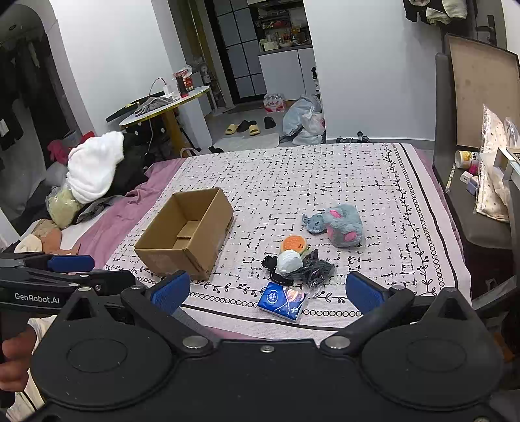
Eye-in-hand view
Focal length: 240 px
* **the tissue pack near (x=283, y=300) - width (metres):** 0.074
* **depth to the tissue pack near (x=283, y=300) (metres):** 0.394
